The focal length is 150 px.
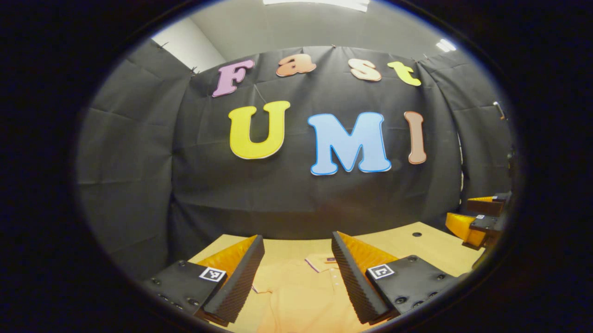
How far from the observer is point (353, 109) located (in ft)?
2.258

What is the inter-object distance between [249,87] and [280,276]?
112.4 centimetres

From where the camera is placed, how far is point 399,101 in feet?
2.137

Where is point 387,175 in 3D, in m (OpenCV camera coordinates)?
(0.458, 0.025, 0.651)

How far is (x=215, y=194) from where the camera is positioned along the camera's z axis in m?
0.714

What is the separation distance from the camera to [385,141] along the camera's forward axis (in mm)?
650

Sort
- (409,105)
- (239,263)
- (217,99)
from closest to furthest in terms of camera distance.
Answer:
(239,263)
(409,105)
(217,99)

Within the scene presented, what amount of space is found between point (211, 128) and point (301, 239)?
2.876 feet

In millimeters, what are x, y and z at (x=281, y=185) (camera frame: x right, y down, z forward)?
(-68, 80, 690)

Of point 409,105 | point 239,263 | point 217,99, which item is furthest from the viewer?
point 217,99

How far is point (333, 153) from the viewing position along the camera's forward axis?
674mm

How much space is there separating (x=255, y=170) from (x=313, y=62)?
915mm

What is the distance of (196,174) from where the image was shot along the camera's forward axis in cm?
73.6

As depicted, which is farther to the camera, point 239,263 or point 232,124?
point 232,124

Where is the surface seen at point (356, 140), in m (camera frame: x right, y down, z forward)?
(0.286, -0.165, 0.658)

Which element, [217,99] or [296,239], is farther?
[217,99]

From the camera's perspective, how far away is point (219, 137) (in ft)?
2.458

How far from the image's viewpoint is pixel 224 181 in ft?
2.351

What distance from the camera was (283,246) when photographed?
0.591 meters

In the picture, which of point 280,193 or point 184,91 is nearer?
point 280,193

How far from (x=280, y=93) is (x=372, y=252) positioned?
91.0cm

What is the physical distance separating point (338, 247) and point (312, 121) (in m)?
0.684

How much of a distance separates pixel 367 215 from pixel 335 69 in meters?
1.009
